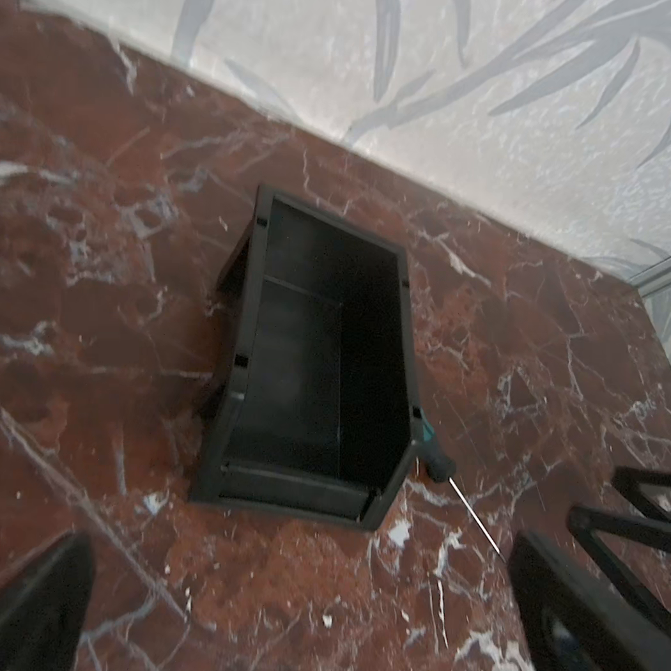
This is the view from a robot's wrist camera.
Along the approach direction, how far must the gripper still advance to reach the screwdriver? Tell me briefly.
About 182 mm.

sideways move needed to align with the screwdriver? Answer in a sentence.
It comes to 110 mm right.

